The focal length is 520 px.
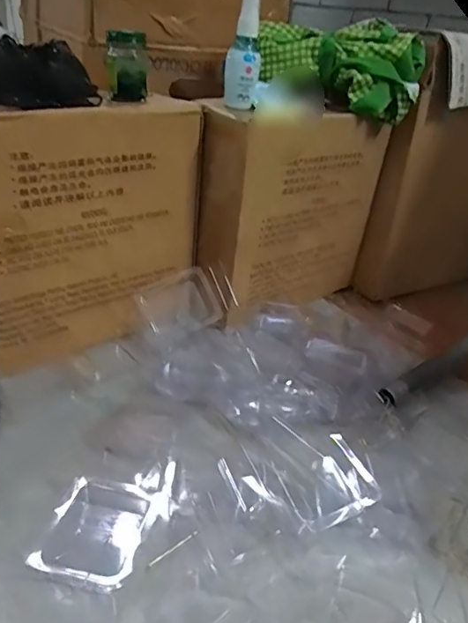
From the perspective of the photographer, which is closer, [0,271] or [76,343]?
[0,271]

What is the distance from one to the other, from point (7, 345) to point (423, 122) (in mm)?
613

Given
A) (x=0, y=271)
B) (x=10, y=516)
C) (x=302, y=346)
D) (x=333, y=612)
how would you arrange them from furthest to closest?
(x=302, y=346), (x=0, y=271), (x=10, y=516), (x=333, y=612)

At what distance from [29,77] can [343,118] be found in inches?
14.51

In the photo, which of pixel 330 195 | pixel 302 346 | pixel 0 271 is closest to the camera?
pixel 0 271

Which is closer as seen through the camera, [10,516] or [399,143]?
[10,516]

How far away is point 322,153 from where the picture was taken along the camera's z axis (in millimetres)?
655

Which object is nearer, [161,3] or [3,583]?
[3,583]

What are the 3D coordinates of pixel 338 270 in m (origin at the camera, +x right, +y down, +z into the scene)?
(0.168, -0.065, 0.833)

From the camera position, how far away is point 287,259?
0.716 metres

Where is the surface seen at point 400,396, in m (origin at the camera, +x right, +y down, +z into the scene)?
(0.188, 0.097, 0.590)

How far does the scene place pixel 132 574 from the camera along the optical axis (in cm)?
38.4

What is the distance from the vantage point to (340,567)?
40.6 cm

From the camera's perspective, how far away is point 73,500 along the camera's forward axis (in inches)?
16.99

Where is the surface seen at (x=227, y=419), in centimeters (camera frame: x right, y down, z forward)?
(-0.6, 11.3, 54.1)

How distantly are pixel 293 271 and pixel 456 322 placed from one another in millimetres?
266

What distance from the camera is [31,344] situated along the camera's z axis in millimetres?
582

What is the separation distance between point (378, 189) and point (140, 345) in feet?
1.393

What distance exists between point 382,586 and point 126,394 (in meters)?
0.303

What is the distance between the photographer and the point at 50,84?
50.9cm

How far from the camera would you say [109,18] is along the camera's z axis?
0.692m

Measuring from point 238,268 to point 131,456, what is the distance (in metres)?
0.271

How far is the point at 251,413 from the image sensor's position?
547mm
